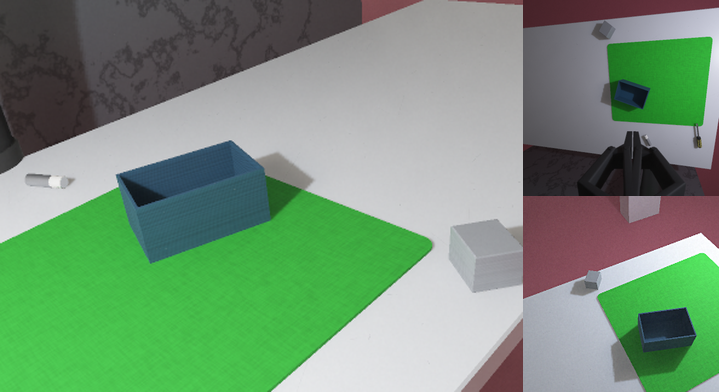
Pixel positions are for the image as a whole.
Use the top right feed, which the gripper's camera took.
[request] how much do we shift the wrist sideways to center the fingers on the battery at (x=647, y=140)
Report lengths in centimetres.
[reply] 6.0cm right
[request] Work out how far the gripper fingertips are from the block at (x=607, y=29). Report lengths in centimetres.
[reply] about 41.1cm
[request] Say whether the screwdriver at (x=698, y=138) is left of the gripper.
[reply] nope
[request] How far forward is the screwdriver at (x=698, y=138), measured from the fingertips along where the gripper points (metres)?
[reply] about 0.270m
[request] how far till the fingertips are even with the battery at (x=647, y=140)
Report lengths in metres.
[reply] about 0.313m
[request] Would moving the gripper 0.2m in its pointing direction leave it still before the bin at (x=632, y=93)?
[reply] yep
